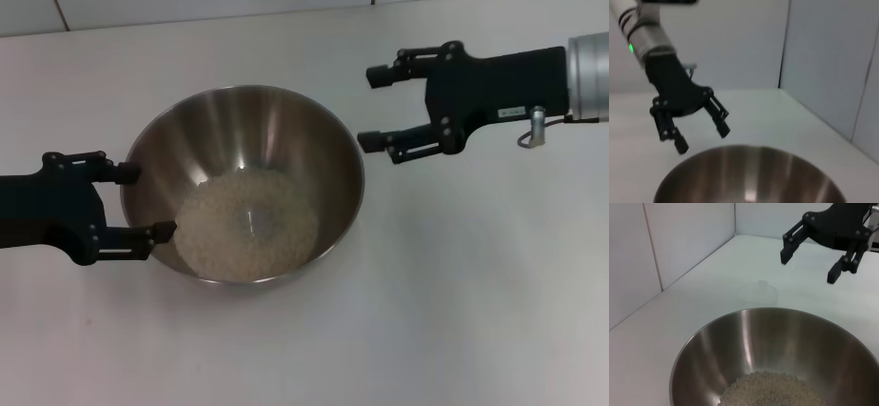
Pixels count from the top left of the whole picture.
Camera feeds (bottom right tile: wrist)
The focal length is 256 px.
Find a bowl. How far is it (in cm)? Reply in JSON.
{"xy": [777, 343], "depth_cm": 37.8}
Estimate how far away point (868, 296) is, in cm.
54.1
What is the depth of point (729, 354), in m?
0.36
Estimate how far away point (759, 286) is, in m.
0.59
